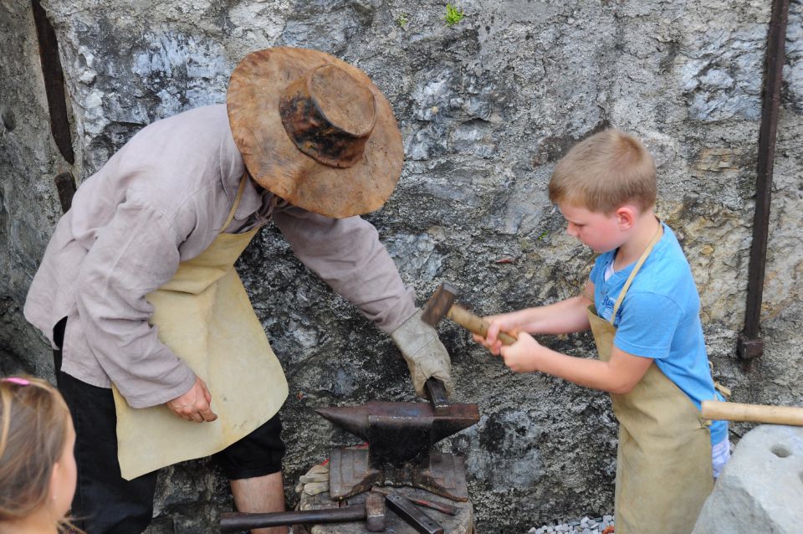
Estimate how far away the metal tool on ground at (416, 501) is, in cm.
251.0
